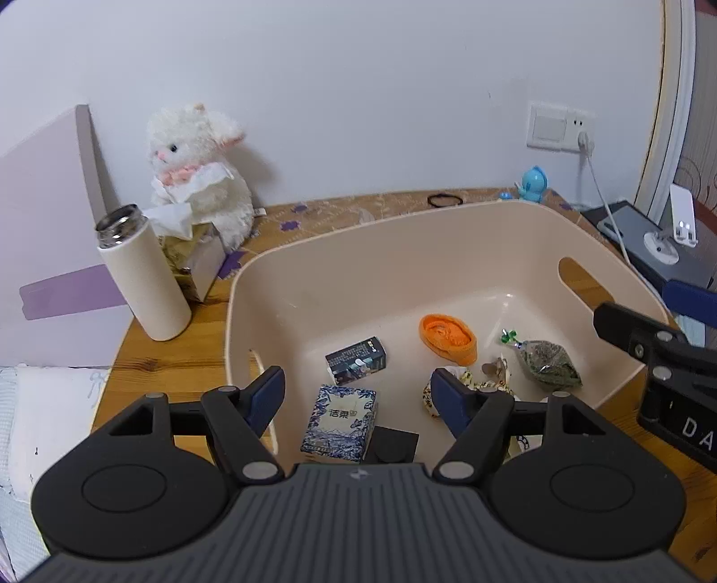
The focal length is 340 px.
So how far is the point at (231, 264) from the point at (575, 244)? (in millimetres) 420 millimetres
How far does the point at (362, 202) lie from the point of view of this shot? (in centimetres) 54.7 centimetres
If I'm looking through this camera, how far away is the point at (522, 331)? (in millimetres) 314 millimetres
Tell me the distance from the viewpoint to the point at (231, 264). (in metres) 0.443 metres
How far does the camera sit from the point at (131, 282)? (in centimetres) 28.2 centimetres
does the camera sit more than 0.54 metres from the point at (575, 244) No
